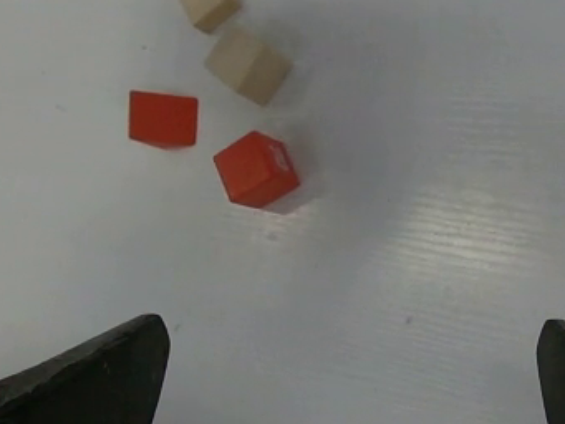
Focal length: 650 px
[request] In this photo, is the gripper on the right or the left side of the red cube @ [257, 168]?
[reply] Right
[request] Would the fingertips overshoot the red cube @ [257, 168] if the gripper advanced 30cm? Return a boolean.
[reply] True
